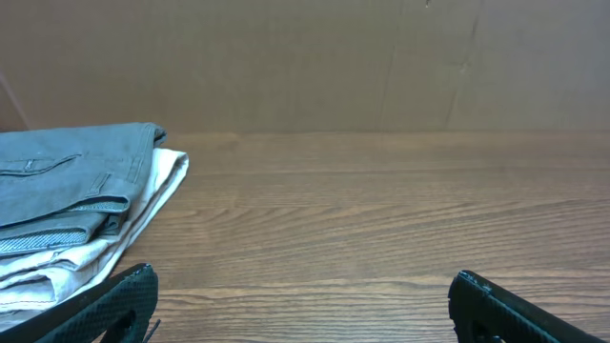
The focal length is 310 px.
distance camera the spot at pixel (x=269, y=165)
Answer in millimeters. 495
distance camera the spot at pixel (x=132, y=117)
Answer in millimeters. 566
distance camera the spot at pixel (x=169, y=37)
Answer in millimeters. 500
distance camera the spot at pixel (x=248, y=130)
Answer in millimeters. 600
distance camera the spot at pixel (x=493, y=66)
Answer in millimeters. 580
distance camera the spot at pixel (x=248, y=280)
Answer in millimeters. 300
